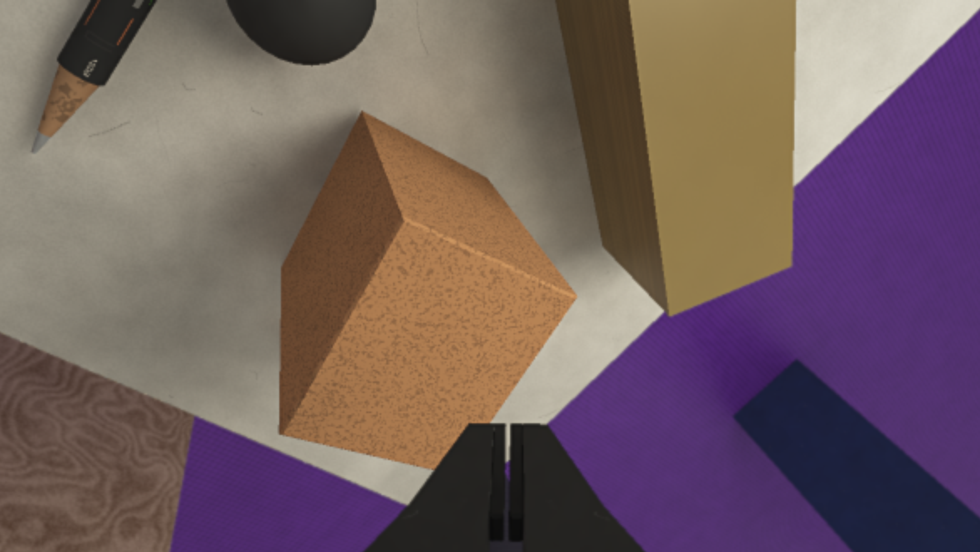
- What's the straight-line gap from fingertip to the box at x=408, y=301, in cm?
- Something like 4.8 cm.
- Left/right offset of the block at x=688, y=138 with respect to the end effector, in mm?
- 58 mm right.
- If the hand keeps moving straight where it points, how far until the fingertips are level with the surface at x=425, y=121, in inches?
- It's 5.4 in.
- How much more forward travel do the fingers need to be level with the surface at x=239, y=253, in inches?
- 4.8 in ahead.
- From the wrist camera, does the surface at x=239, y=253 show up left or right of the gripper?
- Pretty sure it's left.
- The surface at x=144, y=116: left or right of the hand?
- Left, that's it.
